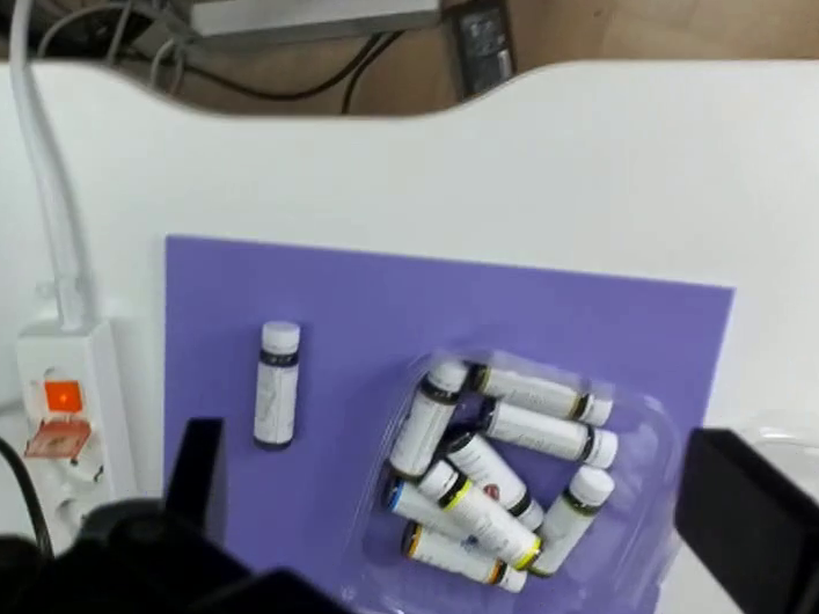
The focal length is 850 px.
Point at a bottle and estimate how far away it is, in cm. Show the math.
Location: (282, 333)
Endpoints: (272, 450), (281, 321)
Apparent span = sqrt((281 - 272)^2 + (450 - 321)^2) = 129 px
Physical span ≈ 8.1 cm
Depth = focal length * physical span / apparent span = 850 * 8.1 / 129 = 53.4 cm
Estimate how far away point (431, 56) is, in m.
1.12
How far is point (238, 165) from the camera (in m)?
0.49
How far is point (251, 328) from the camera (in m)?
0.52
